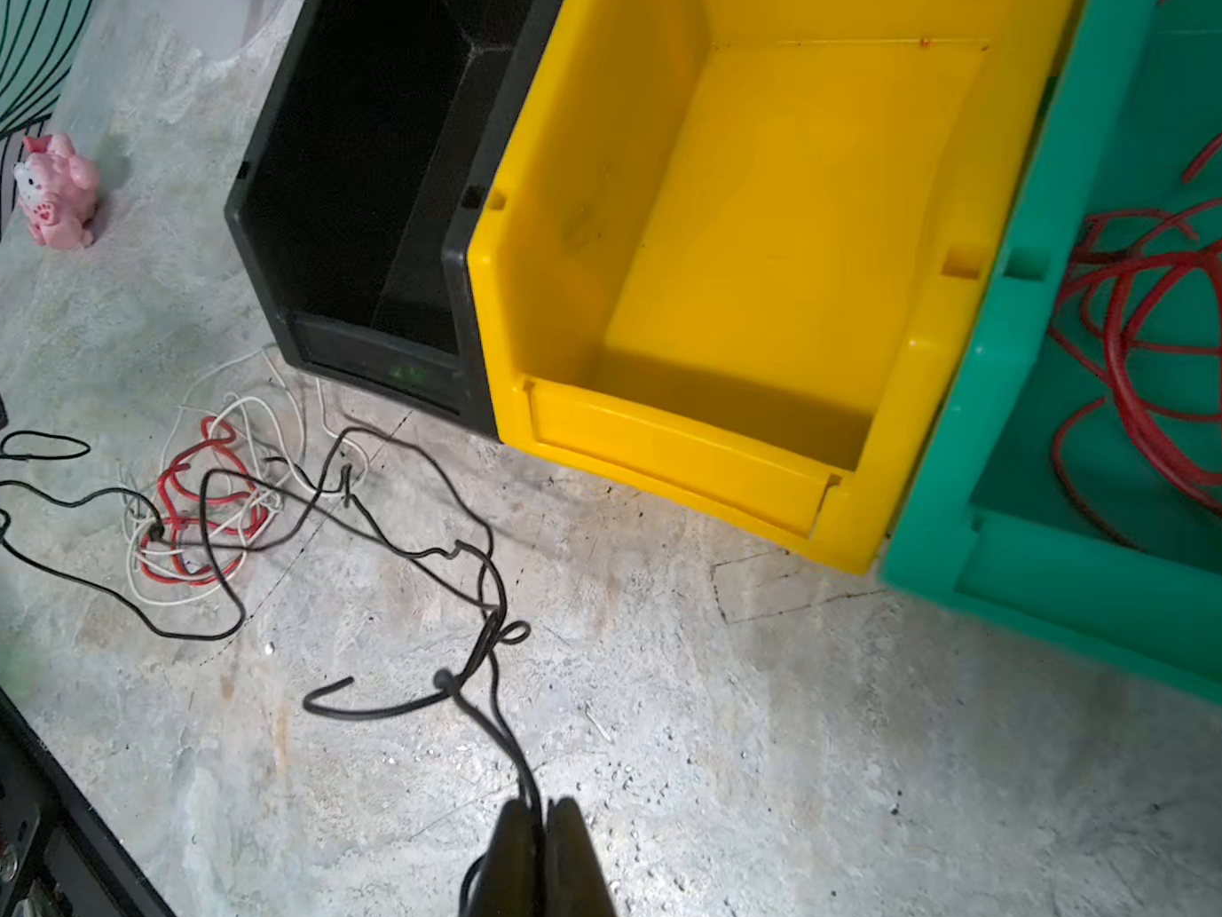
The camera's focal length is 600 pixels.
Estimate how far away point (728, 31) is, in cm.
22.4
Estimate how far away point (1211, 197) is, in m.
0.158
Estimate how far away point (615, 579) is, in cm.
21.5
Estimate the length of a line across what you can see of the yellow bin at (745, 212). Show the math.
Physical size ≈ 12.1 cm
Edges: (526, 102), (985, 274)
Apparent size = √((985 − 526)² + (274 − 102)²) = 490 px
